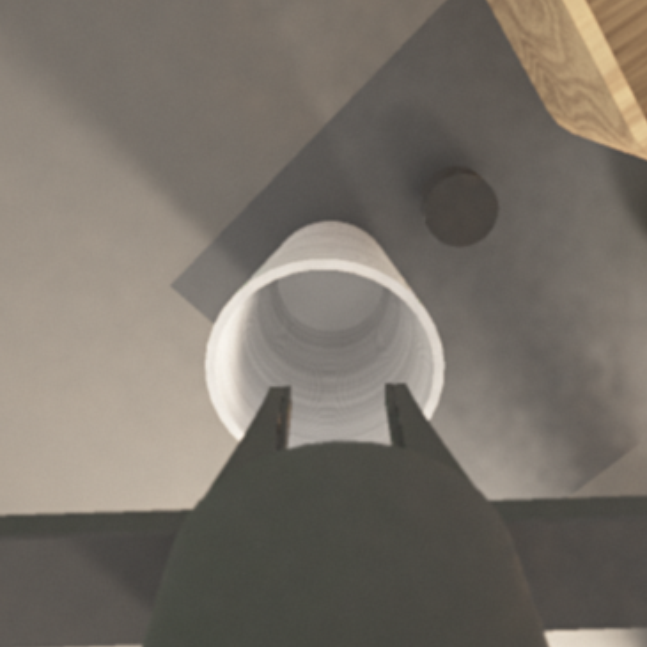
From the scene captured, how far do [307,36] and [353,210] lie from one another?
71 millimetres

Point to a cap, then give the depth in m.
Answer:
[458, 206], 0.274 m

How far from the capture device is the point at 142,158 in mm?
292

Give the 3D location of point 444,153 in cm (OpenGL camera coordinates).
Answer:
(5.1, 7.1, -28.7)

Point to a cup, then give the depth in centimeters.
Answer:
[325, 339], 30.6 centimeters

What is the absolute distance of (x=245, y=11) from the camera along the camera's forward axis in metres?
0.270

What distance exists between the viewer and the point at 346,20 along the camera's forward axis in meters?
0.270

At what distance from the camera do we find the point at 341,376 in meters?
0.279

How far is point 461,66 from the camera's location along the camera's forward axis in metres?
0.274

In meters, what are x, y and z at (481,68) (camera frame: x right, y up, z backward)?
(0.063, 0.102, -0.274)

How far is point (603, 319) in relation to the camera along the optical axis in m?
0.312

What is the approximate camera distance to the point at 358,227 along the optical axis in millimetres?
299

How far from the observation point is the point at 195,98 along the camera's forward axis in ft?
0.927
